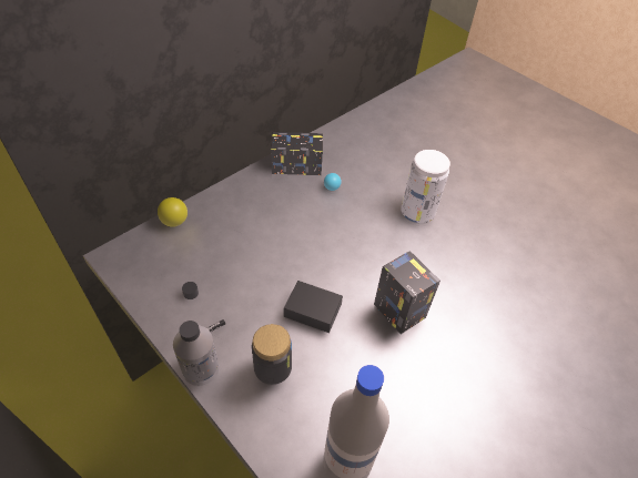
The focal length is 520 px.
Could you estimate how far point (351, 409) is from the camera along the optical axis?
2.032 feet

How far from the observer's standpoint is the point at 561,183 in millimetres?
1238

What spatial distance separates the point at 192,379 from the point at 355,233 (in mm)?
456

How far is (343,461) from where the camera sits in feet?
2.279

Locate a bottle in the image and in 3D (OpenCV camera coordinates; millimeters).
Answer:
(195, 354), at (-191, 179, 799)

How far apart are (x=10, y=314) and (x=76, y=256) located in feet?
2.969

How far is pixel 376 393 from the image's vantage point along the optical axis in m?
0.574

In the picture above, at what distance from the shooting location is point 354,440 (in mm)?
633

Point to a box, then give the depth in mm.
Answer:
(405, 292), 872 mm

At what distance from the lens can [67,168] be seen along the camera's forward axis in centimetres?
111.0

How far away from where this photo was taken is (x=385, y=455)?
0.811 meters

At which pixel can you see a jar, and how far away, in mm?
(272, 354), 805 mm

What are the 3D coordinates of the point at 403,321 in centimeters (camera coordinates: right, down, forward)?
(15.0, 14.7, 92.2)

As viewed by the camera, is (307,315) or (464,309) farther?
(464,309)

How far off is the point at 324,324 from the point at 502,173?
2.039 feet

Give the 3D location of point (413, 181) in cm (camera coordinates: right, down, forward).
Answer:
(19.2, -11.7, 105.8)

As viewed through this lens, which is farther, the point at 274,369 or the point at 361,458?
the point at 274,369

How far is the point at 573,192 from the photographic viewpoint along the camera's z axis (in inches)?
48.04

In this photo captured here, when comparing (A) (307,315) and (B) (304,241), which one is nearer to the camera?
(A) (307,315)

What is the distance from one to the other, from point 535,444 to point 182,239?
2.480ft
